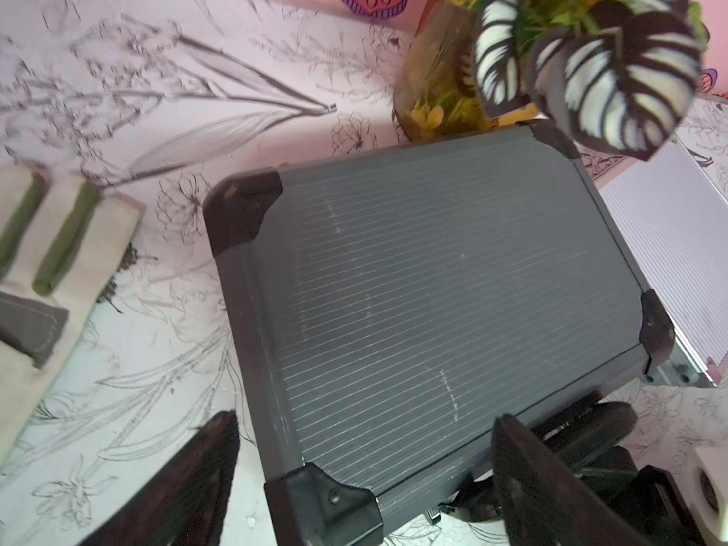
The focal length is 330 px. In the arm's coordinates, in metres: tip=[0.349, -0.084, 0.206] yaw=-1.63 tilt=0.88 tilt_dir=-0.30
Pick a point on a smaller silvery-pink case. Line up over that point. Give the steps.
Smaller silvery-pink case: pixel (688, 261)
Where the gripper would land: (319, 409)
Error right in the picture ≈ 0.396 m
Error up in the picture ≈ 0.125 m
Picture right, in the arm's axes = (cos(yaw), sin(yaw)) = (cos(-1.63), sin(-1.63)) = (-0.059, -0.998)
Picture up, in the arm's axes = (-sin(yaw), cos(yaw)) = (0.998, -0.059)
Move = error right · picture right + error up · picture up = 0.396 · (-0.059, -0.998) + 0.125 · (0.998, -0.059) = (0.101, -0.403) m
Target = tip + move = (0.349, -0.084) + (0.101, -0.403) = (0.450, -0.487) m
Length of the move = √(0.101² + (-0.403)²) = 0.415 m
Lined up already (within 0.02 m)? 0.415 ≥ 0.02, so no
